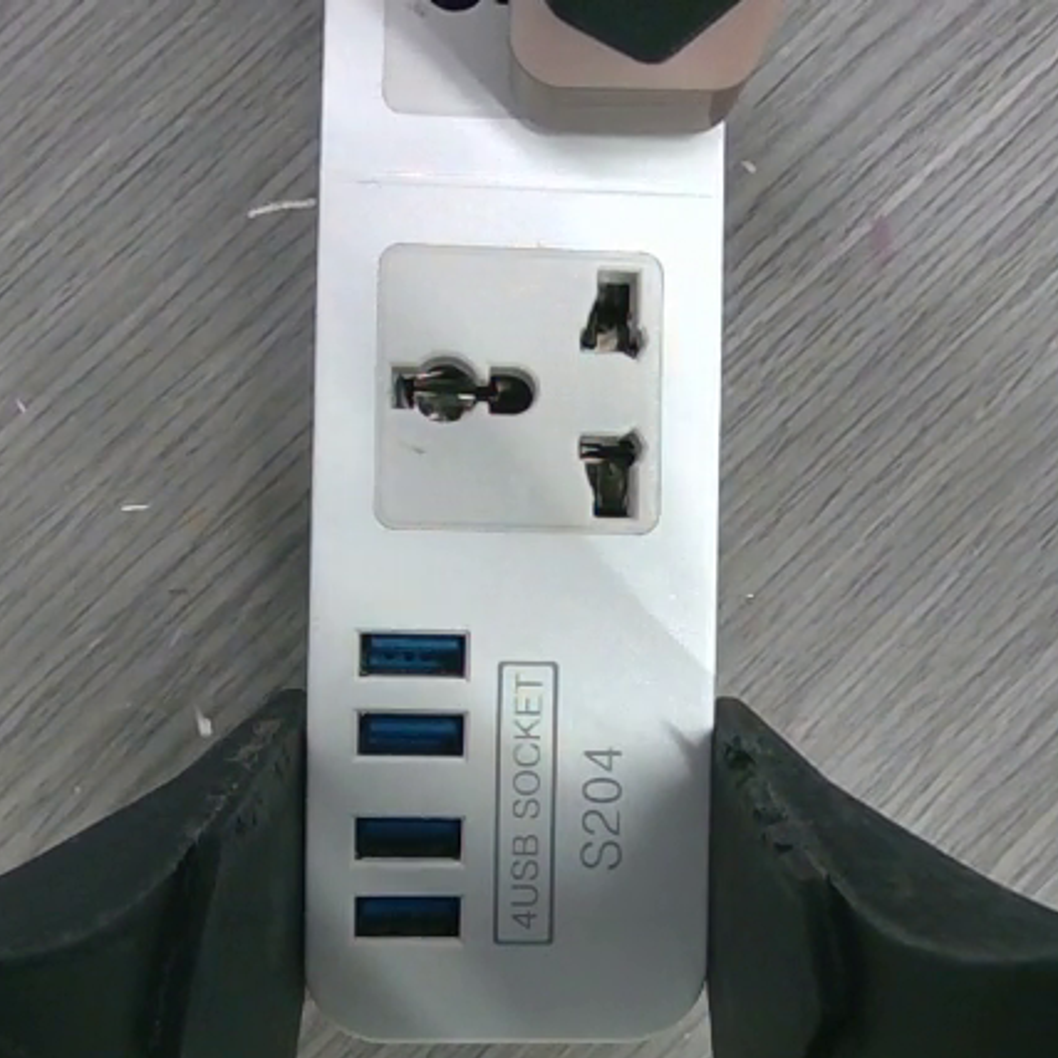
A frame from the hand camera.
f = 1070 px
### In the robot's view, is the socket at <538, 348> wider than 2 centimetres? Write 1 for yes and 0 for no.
1

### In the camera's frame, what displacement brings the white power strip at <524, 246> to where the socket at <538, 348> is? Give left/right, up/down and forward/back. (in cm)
0.2 centimetres right, then 1.2 centimetres down, then 0.0 centimetres forward.

